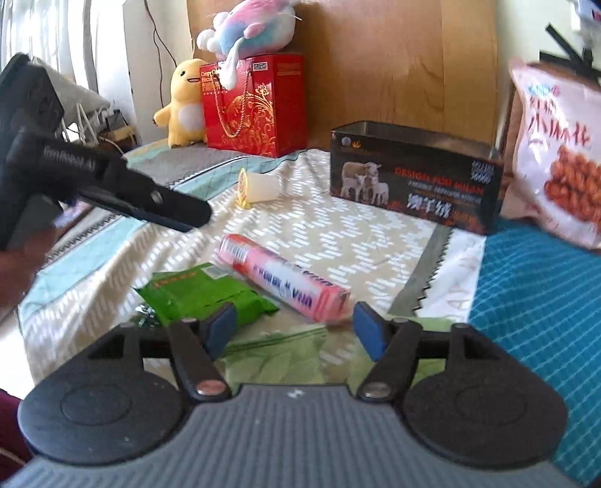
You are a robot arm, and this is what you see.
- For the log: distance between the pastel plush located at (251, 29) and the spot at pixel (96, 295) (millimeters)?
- 434 mm
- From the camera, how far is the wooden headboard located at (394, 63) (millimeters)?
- 374 mm
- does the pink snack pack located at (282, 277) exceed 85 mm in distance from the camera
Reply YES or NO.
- YES
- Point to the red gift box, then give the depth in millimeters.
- (255, 105), 472 mm
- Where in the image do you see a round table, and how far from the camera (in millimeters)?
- I don't see a round table.
